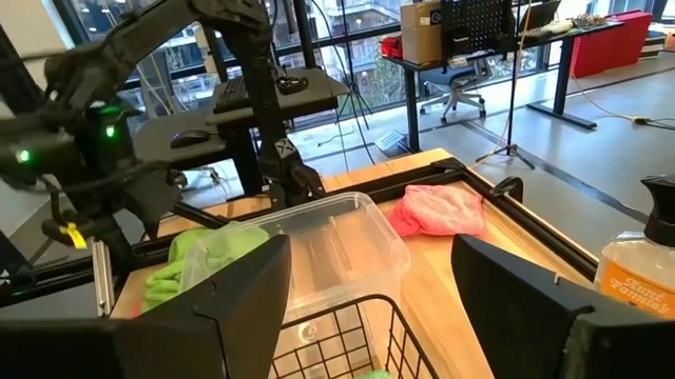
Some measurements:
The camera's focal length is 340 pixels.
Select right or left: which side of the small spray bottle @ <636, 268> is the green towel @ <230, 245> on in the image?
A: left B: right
A
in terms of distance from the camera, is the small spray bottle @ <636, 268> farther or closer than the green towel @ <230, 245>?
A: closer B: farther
A
